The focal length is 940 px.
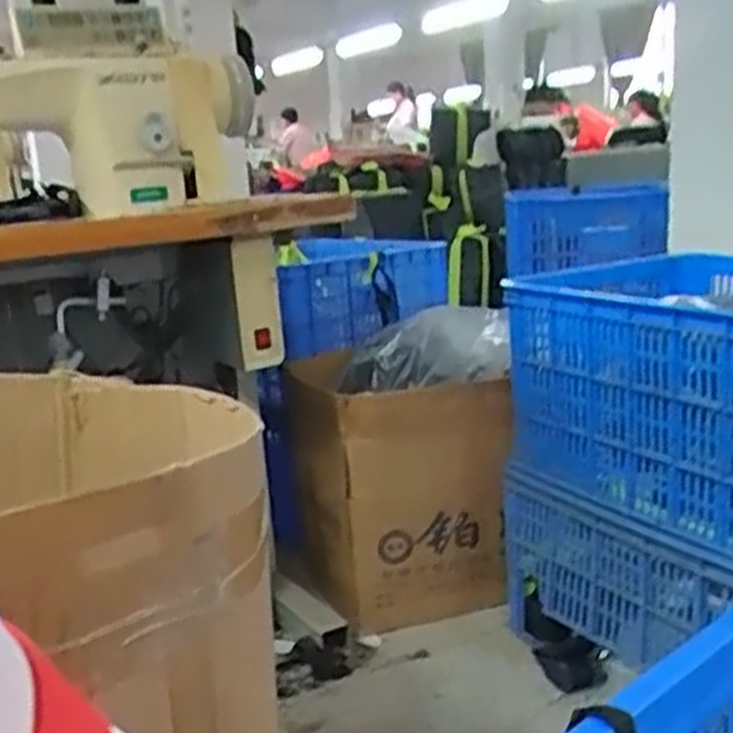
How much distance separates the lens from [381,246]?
6.444ft

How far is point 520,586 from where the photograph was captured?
1.538 metres

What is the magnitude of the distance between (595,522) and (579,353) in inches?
9.59

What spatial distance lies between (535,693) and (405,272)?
914 millimetres

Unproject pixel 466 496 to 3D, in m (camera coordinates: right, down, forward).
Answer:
(0.164, 0.214, 1.532)

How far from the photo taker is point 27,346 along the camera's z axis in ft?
4.780

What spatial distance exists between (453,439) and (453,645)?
0.359 m

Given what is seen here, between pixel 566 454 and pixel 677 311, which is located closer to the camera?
pixel 677 311

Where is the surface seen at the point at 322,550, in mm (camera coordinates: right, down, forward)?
(-80, 334, 1685)

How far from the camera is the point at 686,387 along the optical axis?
1.211 meters

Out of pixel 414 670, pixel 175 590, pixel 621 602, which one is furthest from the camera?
pixel 414 670

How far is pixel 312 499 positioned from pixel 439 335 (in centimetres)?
37.5

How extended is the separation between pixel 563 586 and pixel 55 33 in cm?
112.8

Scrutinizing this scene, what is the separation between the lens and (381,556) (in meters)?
1.570

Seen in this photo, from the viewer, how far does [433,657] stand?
4.968 feet

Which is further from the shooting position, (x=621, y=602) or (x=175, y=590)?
(x=621, y=602)

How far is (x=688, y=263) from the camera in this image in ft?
5.258

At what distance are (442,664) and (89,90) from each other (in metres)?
1.016

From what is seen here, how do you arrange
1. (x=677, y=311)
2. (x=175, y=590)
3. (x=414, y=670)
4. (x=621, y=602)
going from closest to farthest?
(x=175, y=590), (x=677, y=311), (x=621, y=602), (x=414, y=670)

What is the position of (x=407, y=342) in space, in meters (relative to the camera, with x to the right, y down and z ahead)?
(0.077, -0.044, 1.789)

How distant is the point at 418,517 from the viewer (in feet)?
5.040

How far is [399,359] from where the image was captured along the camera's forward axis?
67.39 inches

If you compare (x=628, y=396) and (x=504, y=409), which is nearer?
(x=628, y=396)
